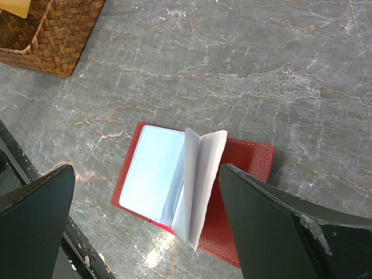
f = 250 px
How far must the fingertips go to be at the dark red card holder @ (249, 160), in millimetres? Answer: Right now, the dark red card holder @ (249, 160) is 108 millimetres from the gripper tips.
